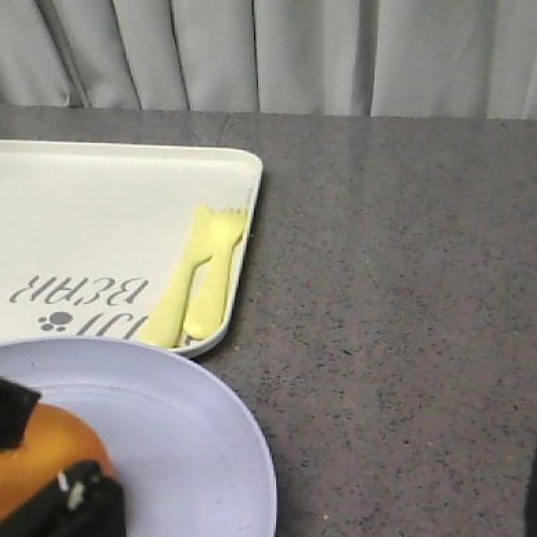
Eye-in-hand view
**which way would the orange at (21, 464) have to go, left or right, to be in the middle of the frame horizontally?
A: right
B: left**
A

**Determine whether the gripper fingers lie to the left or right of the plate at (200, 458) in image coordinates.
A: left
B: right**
B

